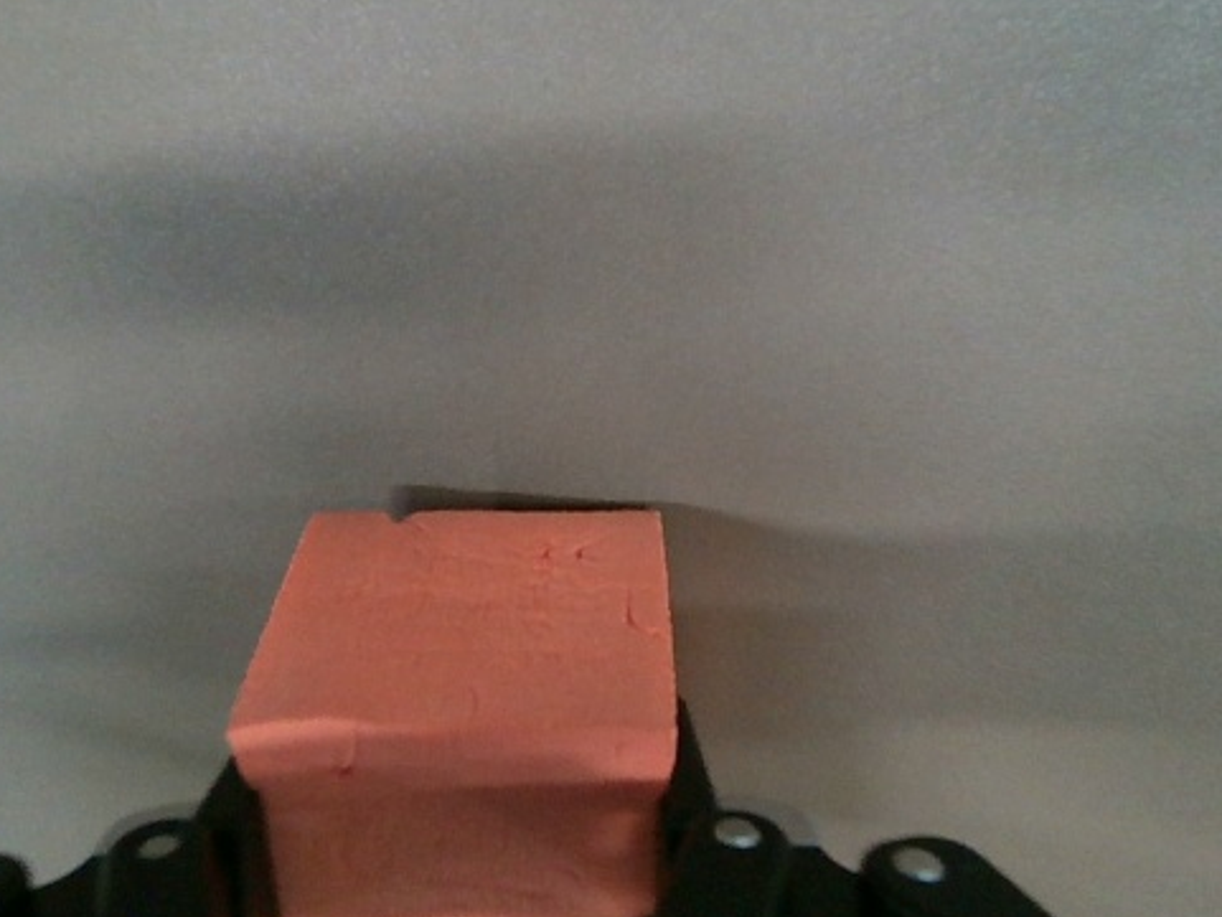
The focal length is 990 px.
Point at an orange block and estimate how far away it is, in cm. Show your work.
Position in the image: (450, 727)
Edges: (237, 754), (672, 751)
Span in pixels = sqrt((672 - 237)^2 + (754 - 751)^2) = 435 px
Real span ≈ 5.4 cm
Distance = focal length * real span / span in pixels = 990 * 5.4 / 435 = 12.3 cm
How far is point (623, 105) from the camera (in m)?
0.148
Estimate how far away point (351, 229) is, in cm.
16.4
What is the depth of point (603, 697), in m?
0.125
